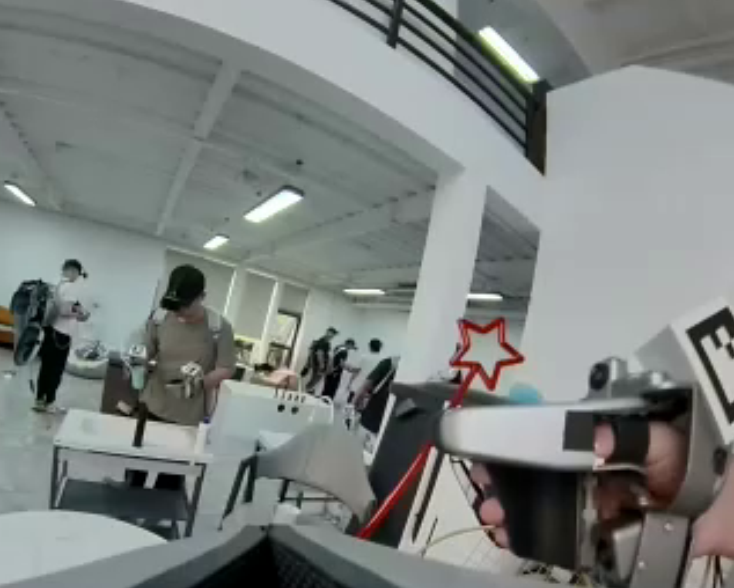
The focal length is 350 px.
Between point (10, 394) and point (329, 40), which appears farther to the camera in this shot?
point (10, 394)

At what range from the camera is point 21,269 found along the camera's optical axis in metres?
3.60

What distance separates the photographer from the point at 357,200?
3.65 m

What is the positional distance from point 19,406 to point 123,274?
2.51 m

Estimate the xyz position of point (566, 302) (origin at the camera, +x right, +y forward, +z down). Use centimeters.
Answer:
(150.6, 262.9, 2.5)

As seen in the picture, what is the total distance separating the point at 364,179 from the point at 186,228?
2.95m

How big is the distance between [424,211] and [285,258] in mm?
2305

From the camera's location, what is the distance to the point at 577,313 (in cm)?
253.8

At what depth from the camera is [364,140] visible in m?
2.61

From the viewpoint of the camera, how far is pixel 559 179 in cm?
292.6

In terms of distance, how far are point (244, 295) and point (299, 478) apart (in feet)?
12.65

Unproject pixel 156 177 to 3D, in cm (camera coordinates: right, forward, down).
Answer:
(-238.0, 360.0, -148.2)

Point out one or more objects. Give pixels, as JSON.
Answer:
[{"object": "star", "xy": [487, 353]}]

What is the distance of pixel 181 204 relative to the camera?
4.38 m

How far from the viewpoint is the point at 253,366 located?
4622mm

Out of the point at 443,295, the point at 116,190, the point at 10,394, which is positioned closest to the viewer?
the point at 443,295

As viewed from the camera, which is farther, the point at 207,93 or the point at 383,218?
the point at 383,218

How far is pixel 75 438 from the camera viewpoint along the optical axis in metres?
1.02
